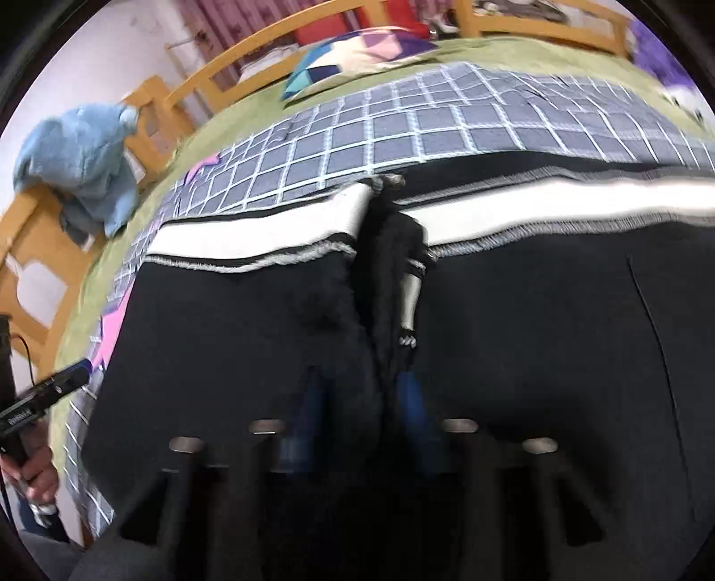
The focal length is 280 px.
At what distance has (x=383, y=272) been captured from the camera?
0.12m

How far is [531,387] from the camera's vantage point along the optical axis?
91mm

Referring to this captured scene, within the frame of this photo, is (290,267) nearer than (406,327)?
No

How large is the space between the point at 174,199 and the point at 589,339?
23.46 inches

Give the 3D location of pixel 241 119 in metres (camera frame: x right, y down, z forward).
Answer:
(-0.336, -0.510, 0.584)

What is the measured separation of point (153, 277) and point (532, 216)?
0.913ft

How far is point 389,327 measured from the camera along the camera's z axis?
11.8 centimetres

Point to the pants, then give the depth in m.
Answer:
(536, 322), 0.102 m

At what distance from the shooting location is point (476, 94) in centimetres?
24.7

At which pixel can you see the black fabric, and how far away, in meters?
(384, 286), 0.123 meters

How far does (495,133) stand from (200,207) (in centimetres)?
33.4

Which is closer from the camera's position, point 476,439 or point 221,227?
point 476,439

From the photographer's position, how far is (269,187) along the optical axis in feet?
0.79

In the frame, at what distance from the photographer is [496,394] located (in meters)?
0.10

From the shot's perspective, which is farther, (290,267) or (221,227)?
(221,227)

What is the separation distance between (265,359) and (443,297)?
94mm

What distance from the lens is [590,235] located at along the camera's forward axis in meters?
0.11

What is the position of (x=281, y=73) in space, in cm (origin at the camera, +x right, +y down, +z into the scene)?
(-27.5, -77.9, 66.0)

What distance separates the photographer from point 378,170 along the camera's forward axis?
201 millimetres
